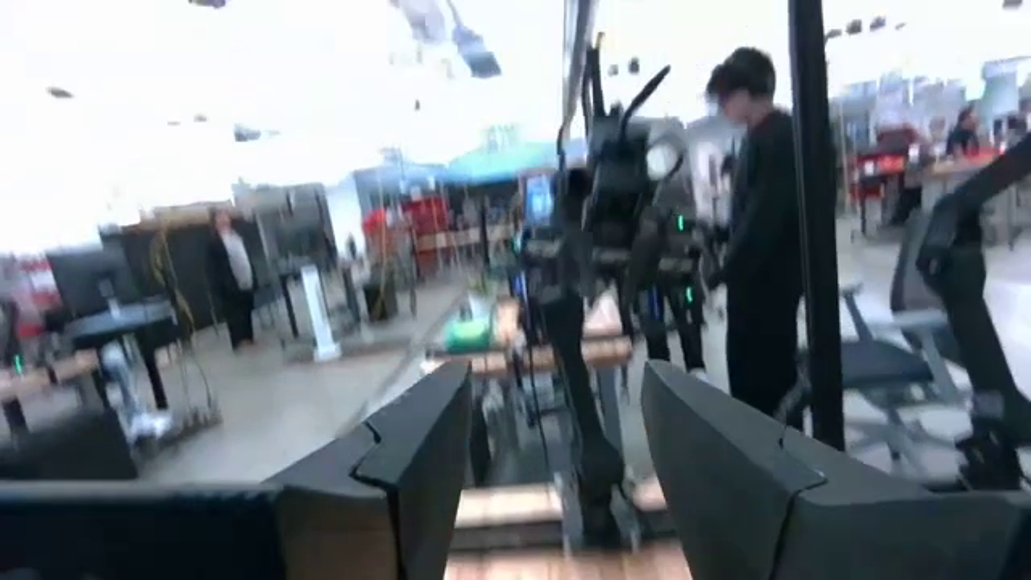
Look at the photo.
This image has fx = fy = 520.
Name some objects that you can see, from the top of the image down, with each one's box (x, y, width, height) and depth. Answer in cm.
1. black metal pole: [789, 0, 55, 450]; 67.2 cm
2. black office chair: [841, 213, 127, 262]; 222.4 cm
3. black computer monitor: [275, 222, 57, 41]; 551.9 cm
4. black computer monitor: [47, 246, 95, 71]; 388.2 cm
5. white pedestal stand: [300, 264, 42, 98]; 564.1 cm
6. black desk: [64, 300, 112, 111]; 389.9 cm
7. green object: [445, 316, 48, 37]; 218.5 cm

